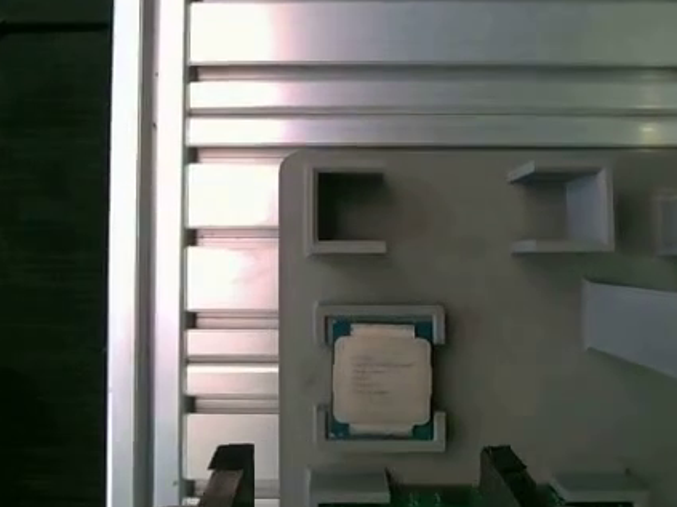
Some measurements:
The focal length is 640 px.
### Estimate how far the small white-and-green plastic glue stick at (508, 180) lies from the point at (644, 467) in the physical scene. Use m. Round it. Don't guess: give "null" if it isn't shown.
null

